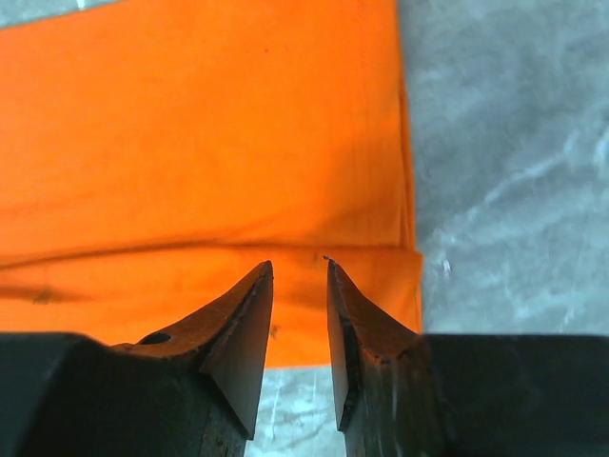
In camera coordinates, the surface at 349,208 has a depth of 18.2 centimeters.
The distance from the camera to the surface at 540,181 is 18.0 centimeters.
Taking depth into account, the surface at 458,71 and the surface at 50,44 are 18.0 centimeters apart.
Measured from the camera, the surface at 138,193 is 18.1 centimeters away.
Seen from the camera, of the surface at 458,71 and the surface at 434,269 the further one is the surface at 434,269.
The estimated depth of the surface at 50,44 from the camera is 16.2 centimeters.
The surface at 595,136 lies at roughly 17.3 centimeters from the camera.
